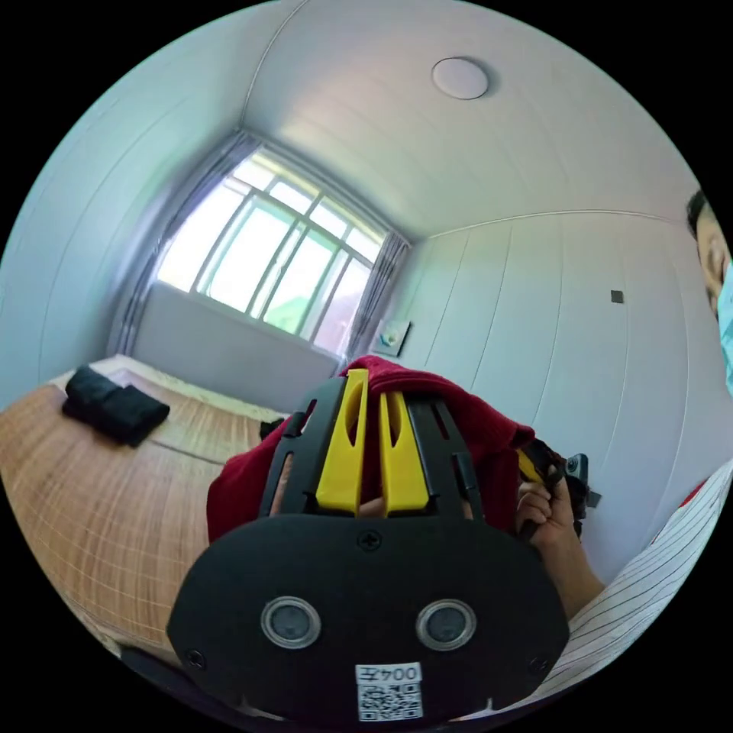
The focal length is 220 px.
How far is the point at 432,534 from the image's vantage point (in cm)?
4.7

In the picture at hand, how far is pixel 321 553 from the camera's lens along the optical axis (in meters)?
0.042

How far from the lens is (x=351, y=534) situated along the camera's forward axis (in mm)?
47

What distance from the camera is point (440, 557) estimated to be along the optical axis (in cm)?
4.1

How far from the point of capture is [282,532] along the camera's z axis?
1.80 inches

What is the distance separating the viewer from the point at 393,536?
0.047 meters

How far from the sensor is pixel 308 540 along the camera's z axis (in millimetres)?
45

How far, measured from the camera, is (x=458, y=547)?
0.043 meters

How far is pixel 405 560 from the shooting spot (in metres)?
0.041
